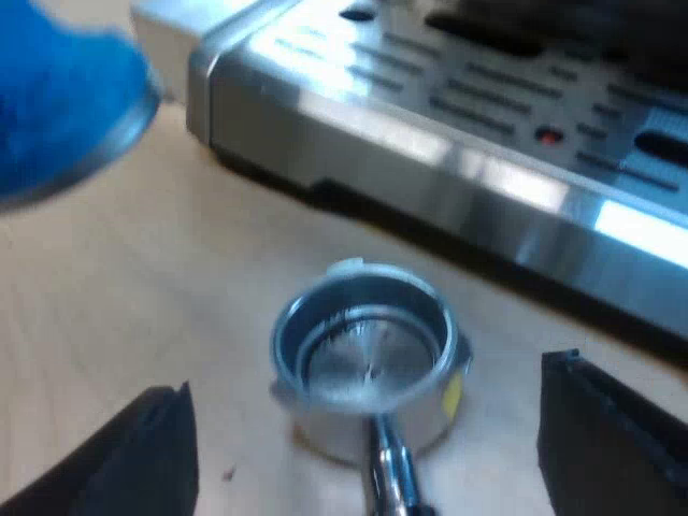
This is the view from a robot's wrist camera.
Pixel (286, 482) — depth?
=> It's roughly 21.7 centimeters from the lens.
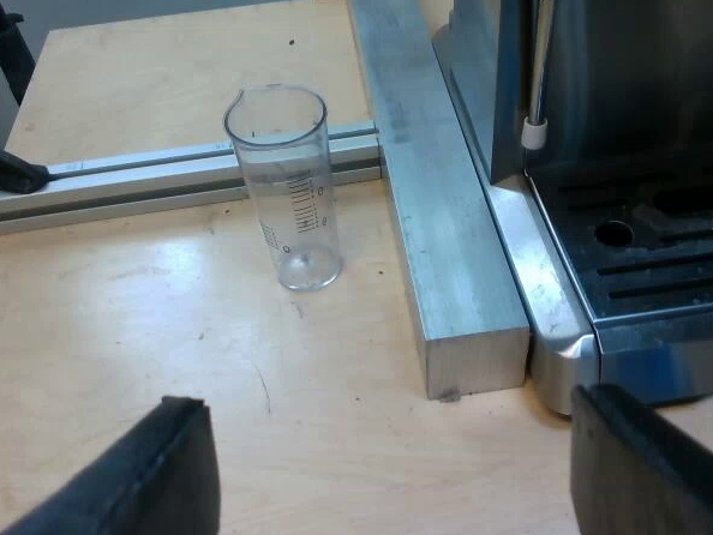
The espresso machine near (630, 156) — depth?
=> It's roughly 41.4 centimeters from the lens.
